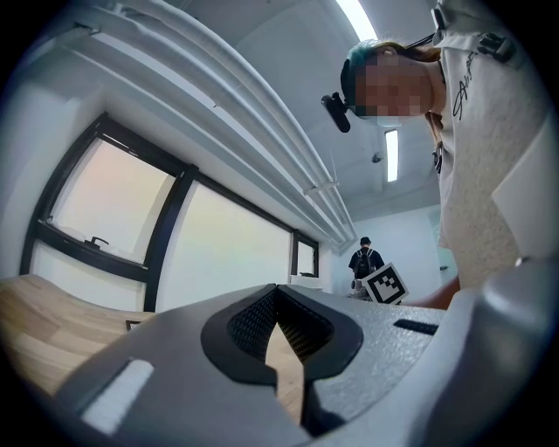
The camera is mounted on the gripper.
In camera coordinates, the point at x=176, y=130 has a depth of 0.7m.
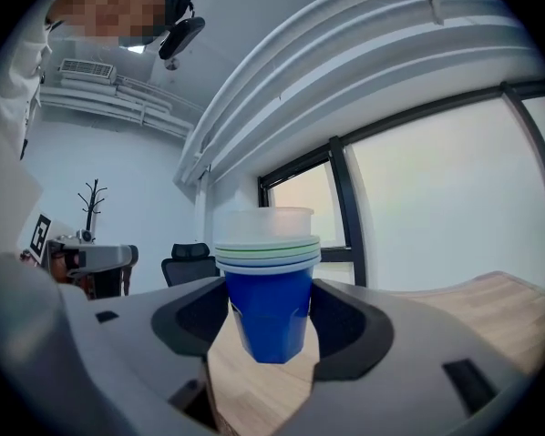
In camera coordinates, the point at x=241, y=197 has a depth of 1.4m.
